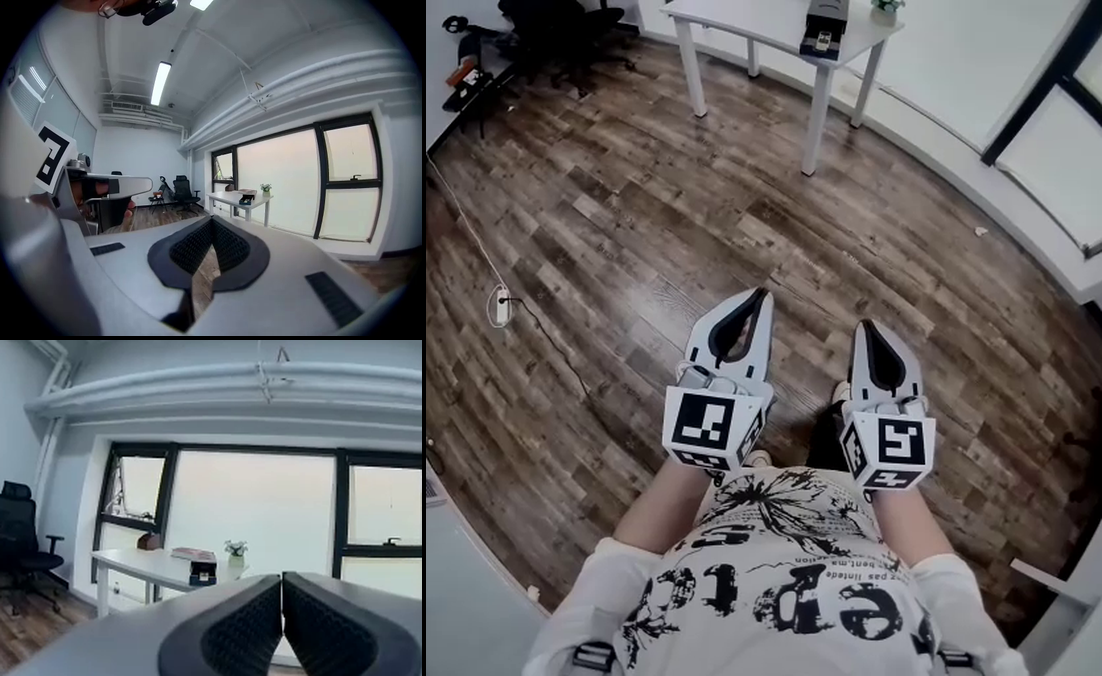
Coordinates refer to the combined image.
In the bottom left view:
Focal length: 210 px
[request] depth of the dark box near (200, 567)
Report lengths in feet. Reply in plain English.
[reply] Around 4.2 feet.
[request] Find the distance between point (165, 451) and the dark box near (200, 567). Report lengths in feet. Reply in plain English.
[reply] They're about 4.7 feet apart.
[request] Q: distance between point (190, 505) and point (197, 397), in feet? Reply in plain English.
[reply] Close to 3.4 feet.
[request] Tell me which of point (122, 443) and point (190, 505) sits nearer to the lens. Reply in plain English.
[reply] Looks like point (190, 505).
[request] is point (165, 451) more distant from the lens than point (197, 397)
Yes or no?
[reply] yes
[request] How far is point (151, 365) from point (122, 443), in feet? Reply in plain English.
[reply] Approximately 3.3 feet.
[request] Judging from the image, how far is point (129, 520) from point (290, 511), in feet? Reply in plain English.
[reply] My estimate is 5.6 feet.
